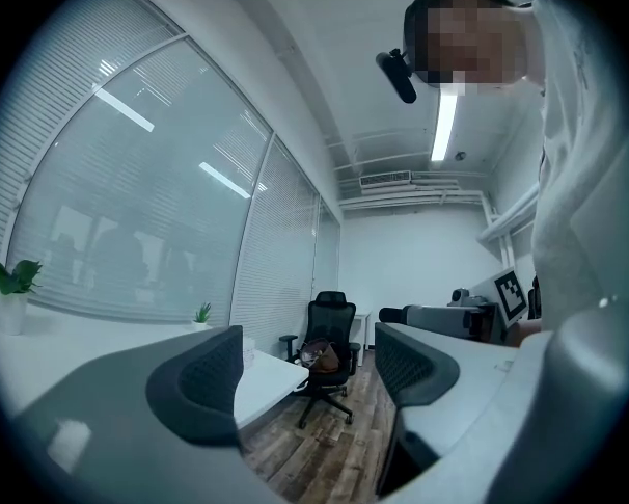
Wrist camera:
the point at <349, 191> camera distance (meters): 3.20
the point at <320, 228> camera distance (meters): 2.09
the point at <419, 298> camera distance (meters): 2.34
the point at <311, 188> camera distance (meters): 1.89
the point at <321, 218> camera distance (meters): 2.16
